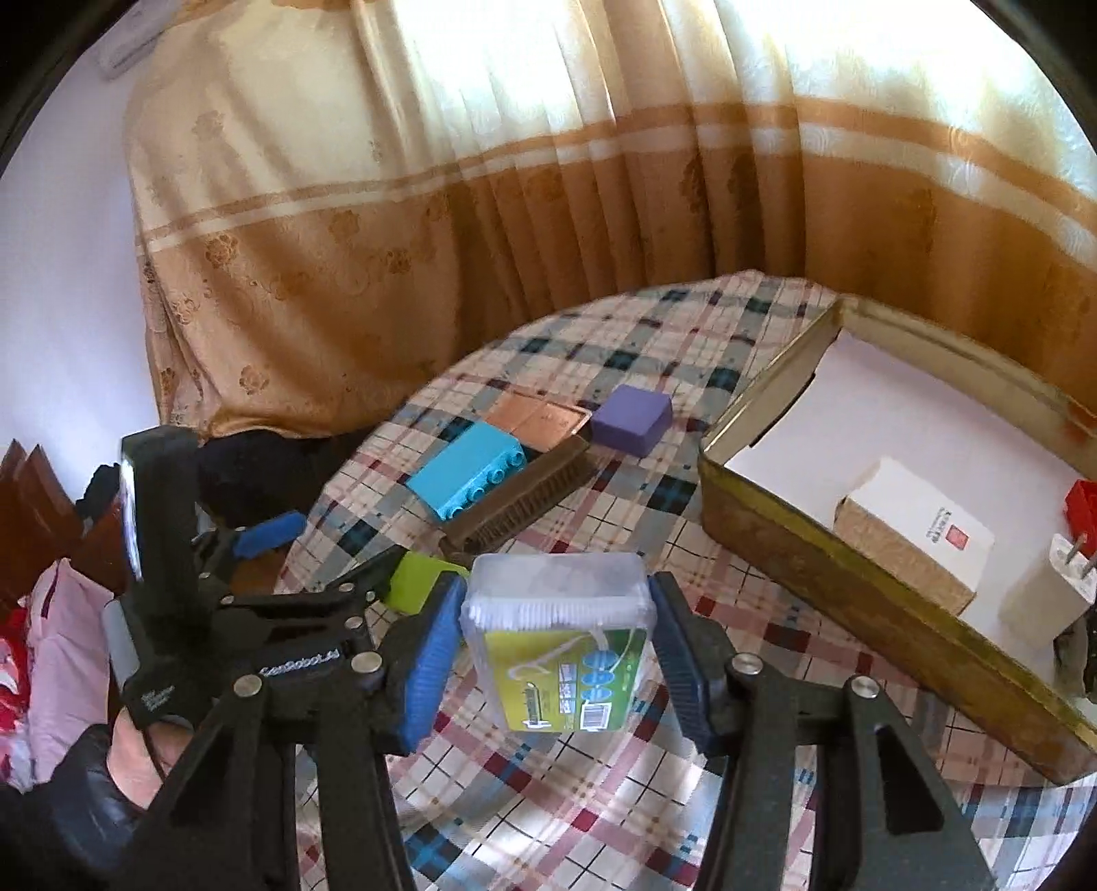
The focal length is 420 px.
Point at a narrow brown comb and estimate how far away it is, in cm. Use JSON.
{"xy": [523, 496], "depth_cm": 22.4}
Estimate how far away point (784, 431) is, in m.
0.221
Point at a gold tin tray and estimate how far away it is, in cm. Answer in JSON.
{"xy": [801, 555], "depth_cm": 14.5}
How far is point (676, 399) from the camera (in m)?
0.271
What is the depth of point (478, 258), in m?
1.111
